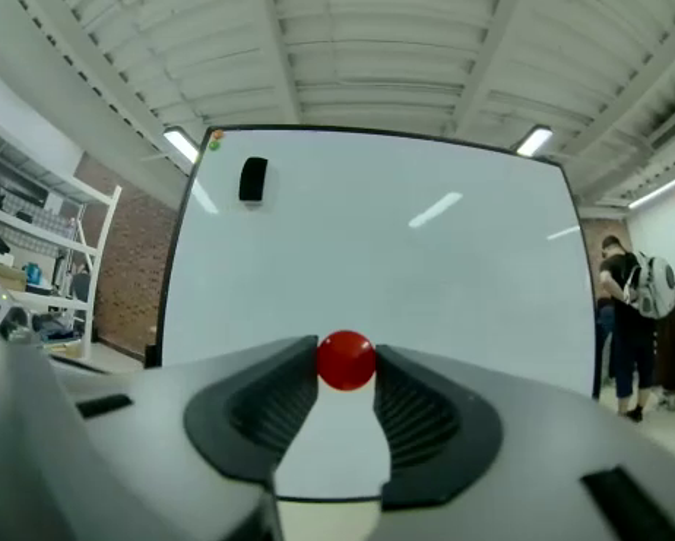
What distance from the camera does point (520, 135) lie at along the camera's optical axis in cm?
169.2

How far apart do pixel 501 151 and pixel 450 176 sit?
0.251m

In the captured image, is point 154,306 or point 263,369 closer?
point 263,369

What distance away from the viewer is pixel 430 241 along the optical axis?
1.523 feet

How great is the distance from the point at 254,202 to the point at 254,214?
0.095 ft

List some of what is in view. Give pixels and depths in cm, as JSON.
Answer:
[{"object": "magnet", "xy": [346, 358], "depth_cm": 11.1}]

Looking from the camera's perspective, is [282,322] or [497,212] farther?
[497,212]

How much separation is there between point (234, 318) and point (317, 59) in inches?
70.92

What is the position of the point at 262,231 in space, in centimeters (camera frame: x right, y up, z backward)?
(-16.2, 8.0, -45.6)

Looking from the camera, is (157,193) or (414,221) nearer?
(414,221)

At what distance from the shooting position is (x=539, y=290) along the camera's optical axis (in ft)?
1.496

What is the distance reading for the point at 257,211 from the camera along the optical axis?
46.3 centimetres

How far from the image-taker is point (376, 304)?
1.446ft

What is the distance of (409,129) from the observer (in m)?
1.906

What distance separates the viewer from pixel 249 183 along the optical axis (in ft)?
1.451

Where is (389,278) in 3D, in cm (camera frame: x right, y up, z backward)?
(10.6, -1.8, -44.9)

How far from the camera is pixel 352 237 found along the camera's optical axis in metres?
0.460

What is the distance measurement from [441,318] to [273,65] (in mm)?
1748
